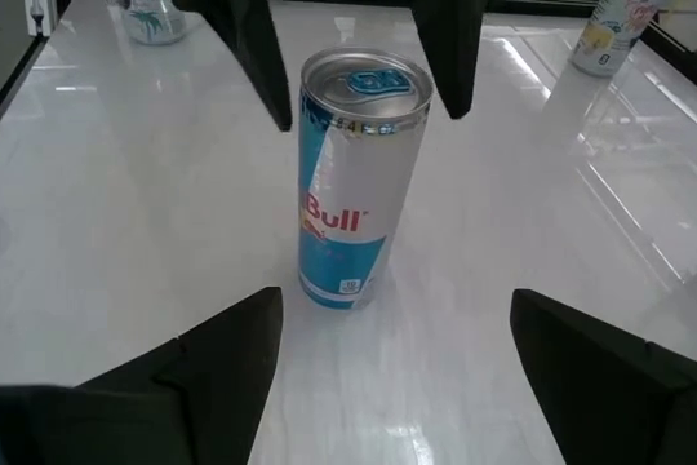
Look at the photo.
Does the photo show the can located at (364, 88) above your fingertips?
yes
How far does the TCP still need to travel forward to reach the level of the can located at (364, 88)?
6.7 centimeters
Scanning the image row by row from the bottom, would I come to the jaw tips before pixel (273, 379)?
no
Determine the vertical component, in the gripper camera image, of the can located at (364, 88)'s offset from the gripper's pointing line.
up: 5.2 centimeters
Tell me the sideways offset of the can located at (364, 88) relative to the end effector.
left: 0.9 centimeters
